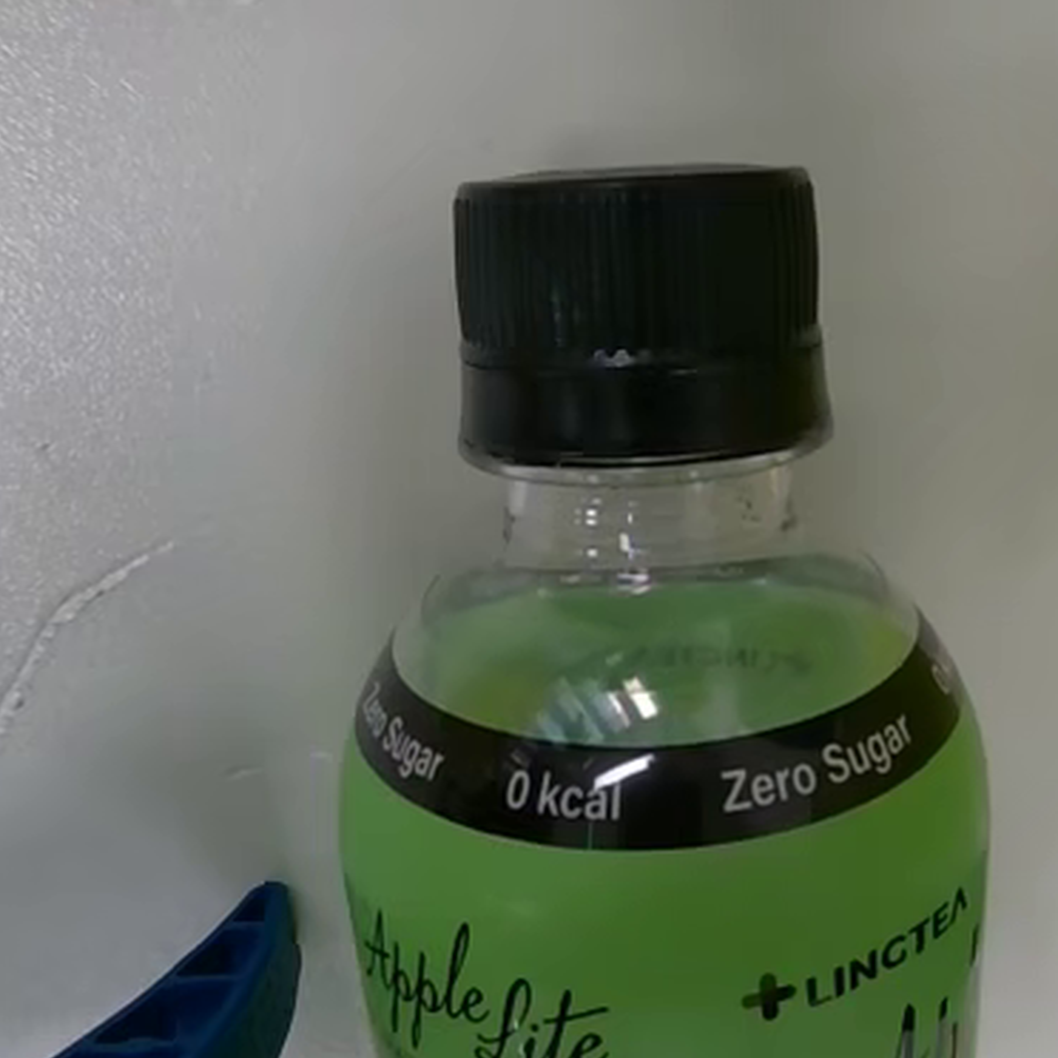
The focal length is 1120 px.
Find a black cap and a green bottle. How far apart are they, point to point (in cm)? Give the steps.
Black cap: pixel (587, 317), depth ≈ 8.4 cm
Green bottle: pixel (666, 885), depth ≈ 8.2 cm
Offset in the image plane ≈ 4.3 cm
Depth offset = 8.4 - 8.2 = 0.2 cm
Straight-line distance = √(offset in the image plane² + depth offset²) = √(4.3² + 0.2²) = 4.3 cm
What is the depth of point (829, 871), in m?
0.09
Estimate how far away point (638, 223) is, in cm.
8.2
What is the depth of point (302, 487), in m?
0.12
